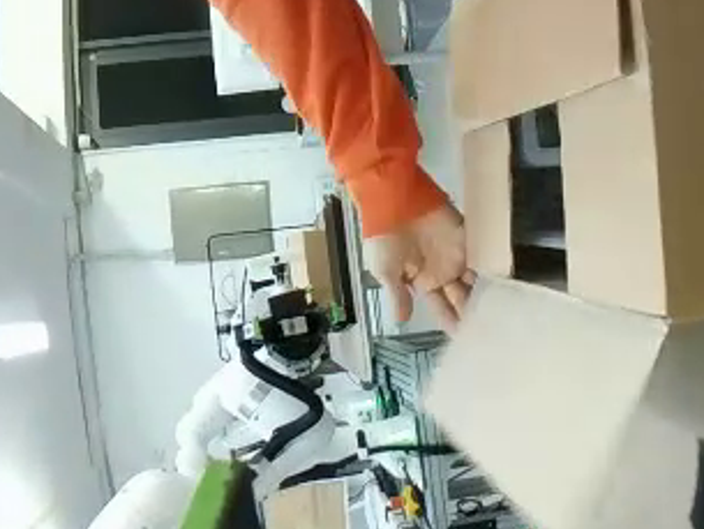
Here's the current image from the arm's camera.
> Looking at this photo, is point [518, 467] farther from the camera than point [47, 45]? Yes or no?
No
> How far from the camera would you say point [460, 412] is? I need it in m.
0.73m
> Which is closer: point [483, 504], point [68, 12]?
Point [483, 504]
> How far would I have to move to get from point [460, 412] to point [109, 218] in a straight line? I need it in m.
5.00m
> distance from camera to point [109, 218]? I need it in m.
5.40m
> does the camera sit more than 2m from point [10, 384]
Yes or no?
Yes
